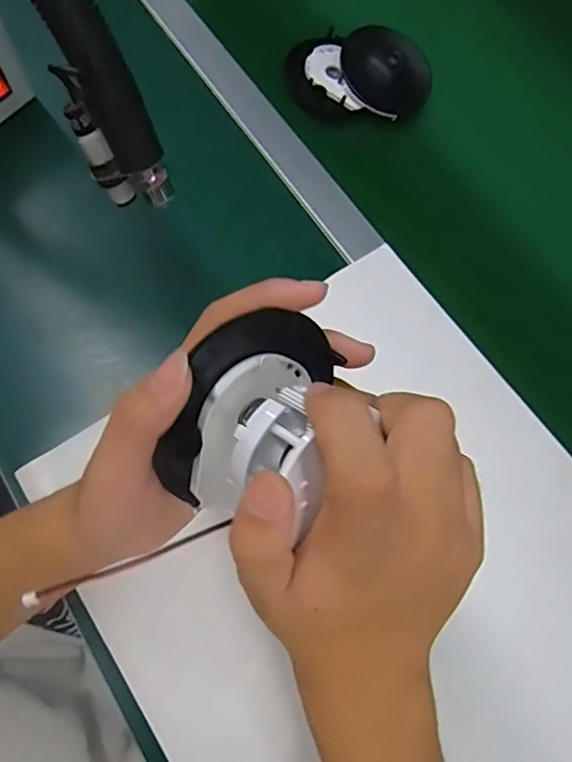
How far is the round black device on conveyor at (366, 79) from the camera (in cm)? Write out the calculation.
Edge pixels: (284, 74), (431, 72)
Actual span ≈ 14.6 cm
Span in the image = √((431 - 284)² + (74 - 72)²) = 147 px
Focal length ≈ 550 px
Depth = focal length · actual span / span in the image = 550 · 14.6 / 147 = 54.6 cm
